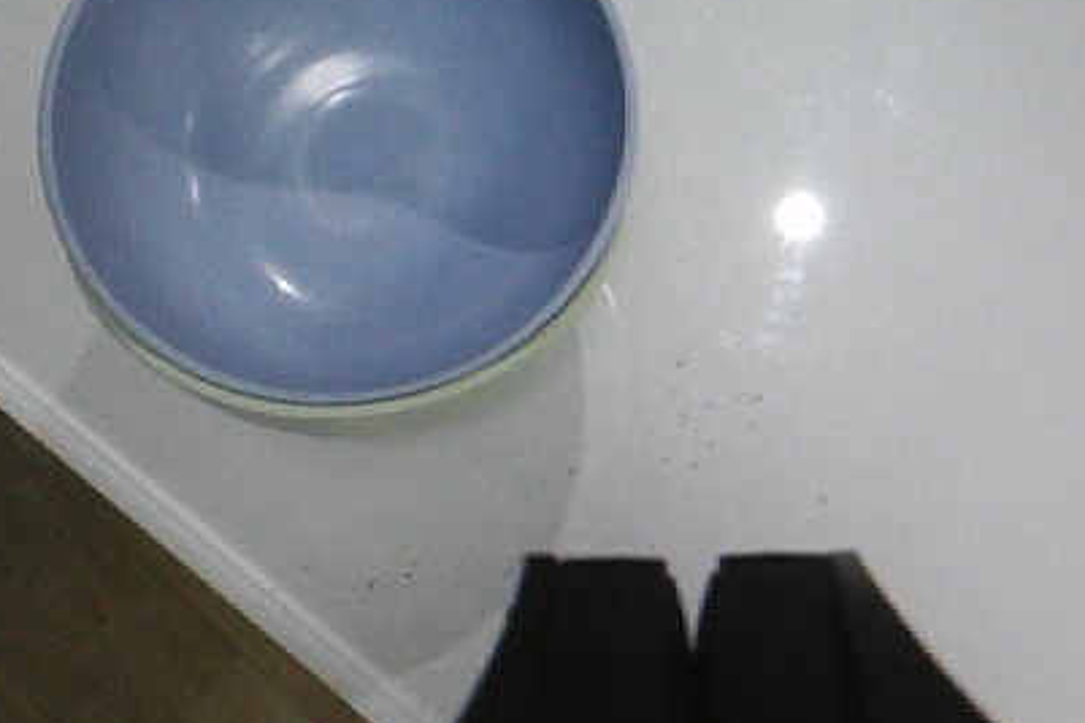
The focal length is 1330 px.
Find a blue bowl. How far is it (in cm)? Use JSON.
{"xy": [336, 104], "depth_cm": 36.3}
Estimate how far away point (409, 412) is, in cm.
29.6
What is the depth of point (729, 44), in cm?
42.2
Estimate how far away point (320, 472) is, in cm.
34.8
